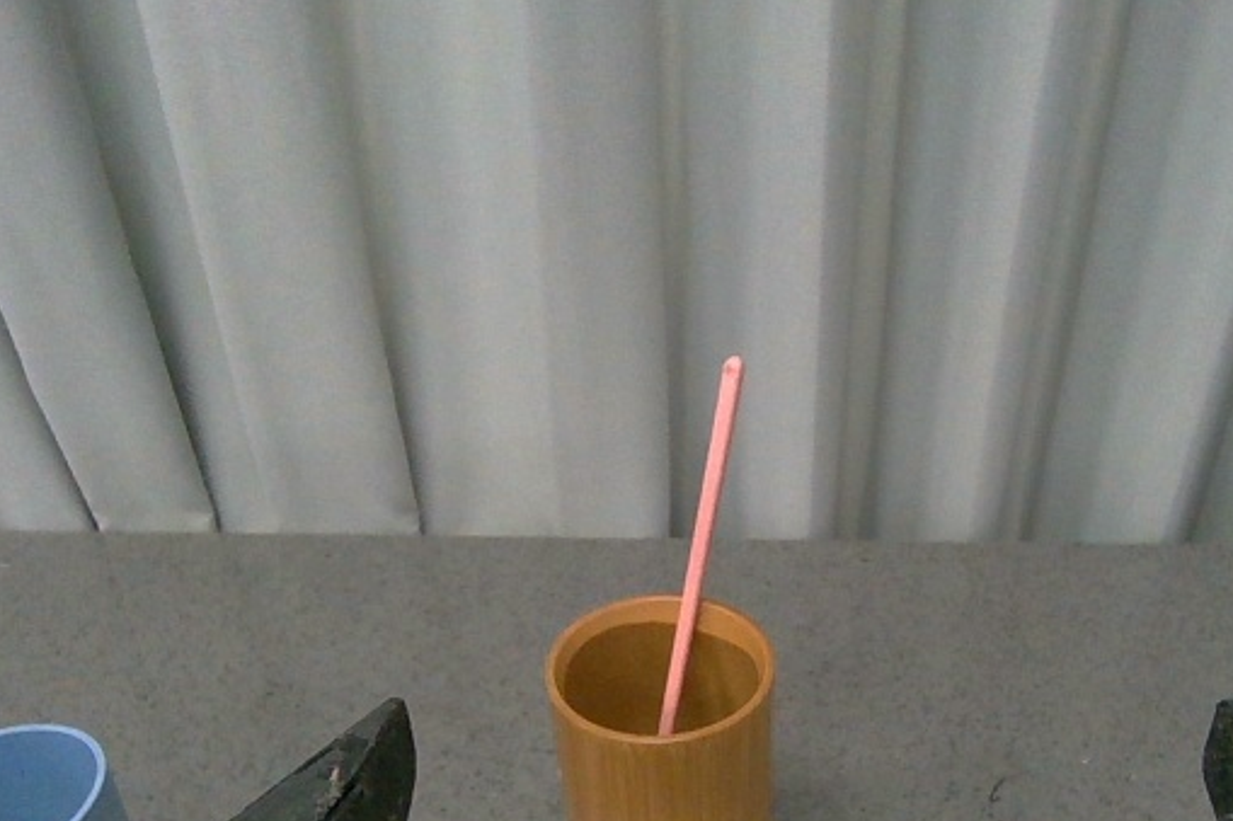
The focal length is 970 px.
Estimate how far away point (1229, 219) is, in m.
0.556
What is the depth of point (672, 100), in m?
0.550
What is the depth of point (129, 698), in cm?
51.9
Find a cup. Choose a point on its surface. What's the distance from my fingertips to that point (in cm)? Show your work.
Where the fingertips would meet: at (788, 727), depth ≈ 10.0 cm
Cup: at (672, 812), depth ≈ 33.0 cm
Forward = object depth - fingertip depth = 33.0 - 10.0 = 23.0 cm
Right of the fingertips ≈ -2.2 cm
Down from the fingertips ≈ 8.1 cm
Total distance = √(forward² + right² + down²) = √(23.0² + (-2.2)² + 8.1²) = 24.5 cm
